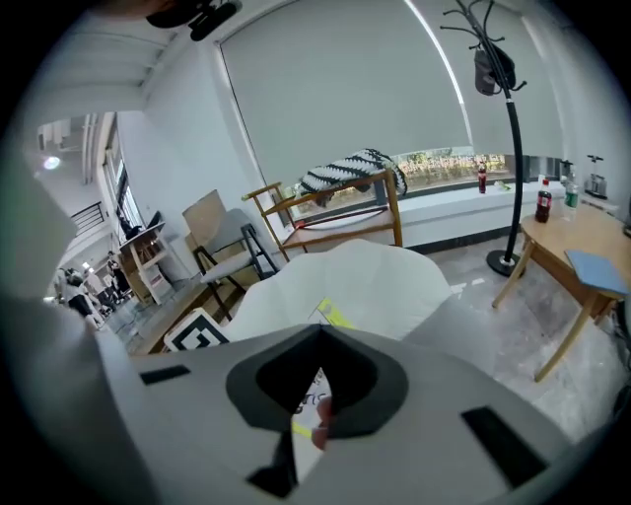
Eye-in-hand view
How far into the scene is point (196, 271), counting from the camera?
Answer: about 1.607 m
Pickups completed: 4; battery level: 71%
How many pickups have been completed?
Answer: 4 pickups
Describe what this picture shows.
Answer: A fisheye view over a grey gripper shows a bright room with a white surface in front, a wooden-framed bench by a window with grey blinds, a folding chair, a black coat stand and a wooden table with bottles on it.
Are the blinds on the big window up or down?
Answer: The blinds are pulled most of the way down, leaving a strip of window uncovered at the bottom.
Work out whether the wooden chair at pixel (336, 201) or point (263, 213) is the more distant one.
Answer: the wooden chair at pixel (336, 201)
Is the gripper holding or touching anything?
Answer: A white piece with some printing and a yellow-green patch shows in the gripper's opening, but it's not clear whether it is being held.
